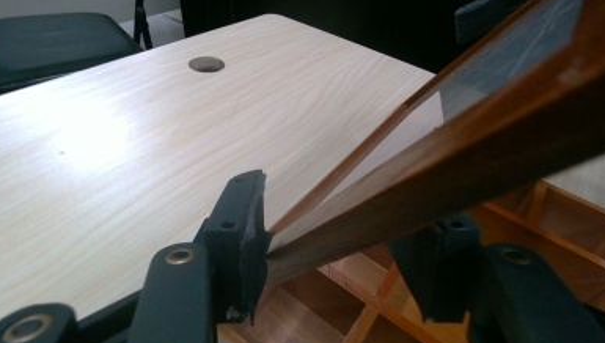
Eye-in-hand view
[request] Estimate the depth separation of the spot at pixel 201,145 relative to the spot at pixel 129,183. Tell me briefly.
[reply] Estimated 51 mm.
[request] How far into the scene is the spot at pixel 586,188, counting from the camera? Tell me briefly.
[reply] The camera is 386 mm from the spot at pixel 586,188.
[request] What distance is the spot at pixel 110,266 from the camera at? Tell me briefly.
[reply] It's roughly 235 mm from the lens.
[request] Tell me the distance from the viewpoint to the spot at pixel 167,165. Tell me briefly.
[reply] It's roughly 317 mm from the lens.
